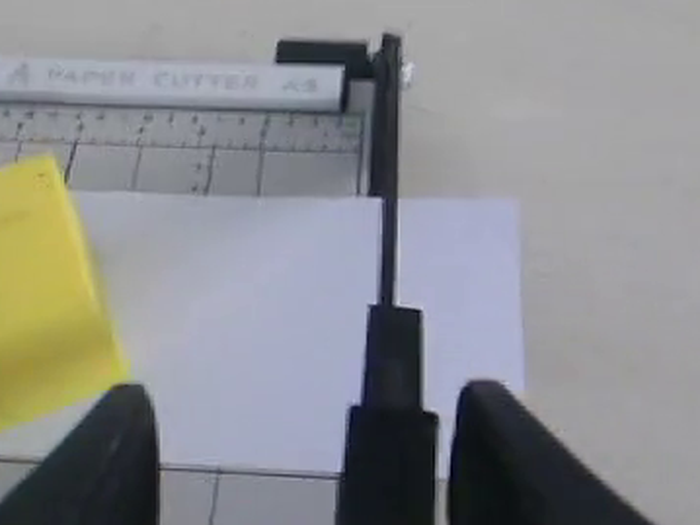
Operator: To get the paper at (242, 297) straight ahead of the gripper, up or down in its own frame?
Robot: down
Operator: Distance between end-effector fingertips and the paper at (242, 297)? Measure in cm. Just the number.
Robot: 23.2
